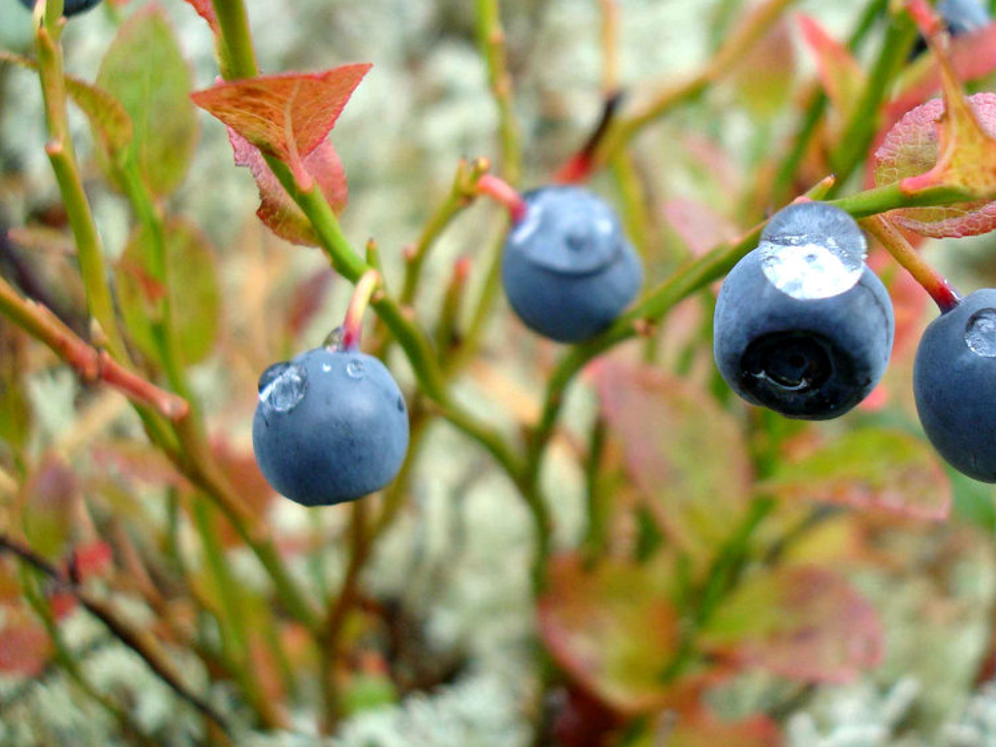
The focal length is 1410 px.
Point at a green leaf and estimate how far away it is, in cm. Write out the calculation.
Location: (152, 97)
Opposite edges: (137, 12), (169, 191)
Size in pixels = sqrt((169 - 137)^2 + (191 - 12)^2) = 182 px
Physical size: about 1.2 cm
Depth = focal length * physical size / size in pixels = 1410 * 1.2 / 182 = 9.3 cm
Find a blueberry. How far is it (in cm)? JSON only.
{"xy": [806, 316], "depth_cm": 5.9}
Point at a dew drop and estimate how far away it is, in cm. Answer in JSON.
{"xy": [810, 265], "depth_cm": 5.9}
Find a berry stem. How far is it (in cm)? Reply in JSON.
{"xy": [912, 262], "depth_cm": 6.4}
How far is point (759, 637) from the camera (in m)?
0.107
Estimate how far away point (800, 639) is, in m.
0.106
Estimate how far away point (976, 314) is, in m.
0.064
